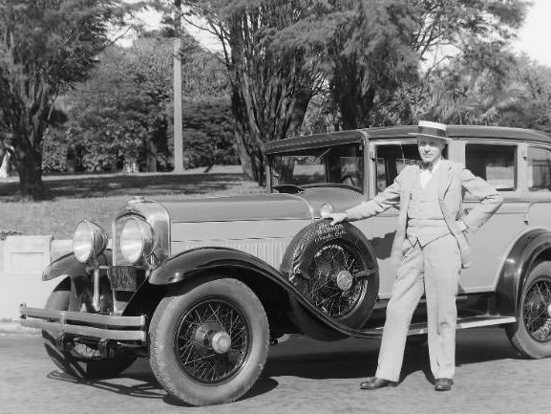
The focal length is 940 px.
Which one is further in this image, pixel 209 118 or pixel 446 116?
pixel 209 118

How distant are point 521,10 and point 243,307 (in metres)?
21.4

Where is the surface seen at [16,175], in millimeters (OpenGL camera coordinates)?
(-14881, 1811, -54368)

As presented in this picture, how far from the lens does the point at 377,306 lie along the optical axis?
7.16m

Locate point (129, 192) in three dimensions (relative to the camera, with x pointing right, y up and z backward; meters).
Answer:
(-4.21, 0.41, -27.13)

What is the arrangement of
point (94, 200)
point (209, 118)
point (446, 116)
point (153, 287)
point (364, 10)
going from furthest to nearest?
point (209, 118), point (446, 116), point (94, 200), point (364, 10), point (153, 287)

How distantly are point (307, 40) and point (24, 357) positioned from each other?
12944mm

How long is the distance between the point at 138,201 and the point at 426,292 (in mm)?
2140

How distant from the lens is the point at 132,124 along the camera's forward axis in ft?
171

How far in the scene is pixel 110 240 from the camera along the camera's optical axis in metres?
7.52

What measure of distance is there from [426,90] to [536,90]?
101 ft

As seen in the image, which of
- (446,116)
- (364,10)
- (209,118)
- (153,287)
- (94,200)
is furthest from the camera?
(209,118)

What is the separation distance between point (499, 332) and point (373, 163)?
3335 mm

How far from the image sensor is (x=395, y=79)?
21735mm

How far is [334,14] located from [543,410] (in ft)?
50.7

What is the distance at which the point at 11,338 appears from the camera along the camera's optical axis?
31.7 ft

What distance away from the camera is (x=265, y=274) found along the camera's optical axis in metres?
6.18

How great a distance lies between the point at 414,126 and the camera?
7615mm

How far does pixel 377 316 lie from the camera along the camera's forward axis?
284 inches

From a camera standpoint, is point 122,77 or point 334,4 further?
point 122,77

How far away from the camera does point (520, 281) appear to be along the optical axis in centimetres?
761

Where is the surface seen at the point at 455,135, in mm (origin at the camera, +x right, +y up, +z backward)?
(1461, 580, -7567)
